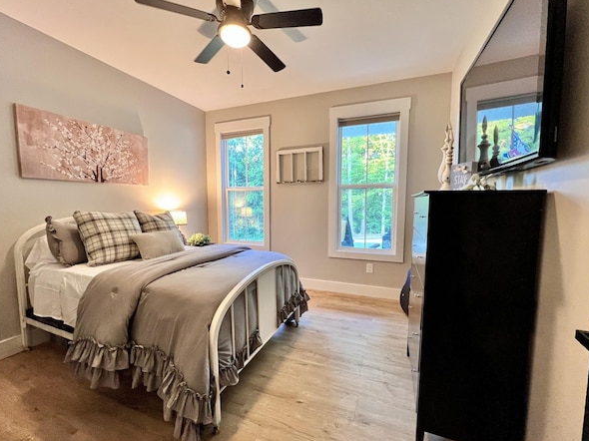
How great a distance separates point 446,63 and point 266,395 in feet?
11.1

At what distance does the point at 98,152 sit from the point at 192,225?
5.04 feet

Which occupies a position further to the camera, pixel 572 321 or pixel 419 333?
pixel 419 333

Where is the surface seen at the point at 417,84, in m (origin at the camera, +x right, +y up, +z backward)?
(1.39, 1.53, -2.93)

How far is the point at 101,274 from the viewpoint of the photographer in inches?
62.2

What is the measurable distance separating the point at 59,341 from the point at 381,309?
10.2ft

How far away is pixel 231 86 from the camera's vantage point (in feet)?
10.2

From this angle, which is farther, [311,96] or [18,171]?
[311,96]

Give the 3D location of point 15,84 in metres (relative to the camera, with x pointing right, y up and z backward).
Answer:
(-2.19, 1.06, -1.99)

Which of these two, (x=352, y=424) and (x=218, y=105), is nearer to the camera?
(x=352, y=424)

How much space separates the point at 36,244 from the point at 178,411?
189 centimetres

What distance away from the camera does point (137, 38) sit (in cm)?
224

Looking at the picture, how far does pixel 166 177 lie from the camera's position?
3.34 metres

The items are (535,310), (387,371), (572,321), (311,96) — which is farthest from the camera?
(311,96)

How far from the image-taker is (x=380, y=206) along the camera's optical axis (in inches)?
127

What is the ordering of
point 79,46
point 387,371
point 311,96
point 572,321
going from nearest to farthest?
point 572,321
point 387,371
point 79,46
point 311,96

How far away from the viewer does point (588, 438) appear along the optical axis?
0.59 metres

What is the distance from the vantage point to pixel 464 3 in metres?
1.86

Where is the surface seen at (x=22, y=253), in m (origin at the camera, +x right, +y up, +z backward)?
(-2.18, -0.27, -2.00)

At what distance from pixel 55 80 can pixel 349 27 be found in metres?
2.57

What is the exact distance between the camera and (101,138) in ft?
8.40

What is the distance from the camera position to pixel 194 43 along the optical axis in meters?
2.31

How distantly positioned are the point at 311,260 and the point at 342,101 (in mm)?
2108
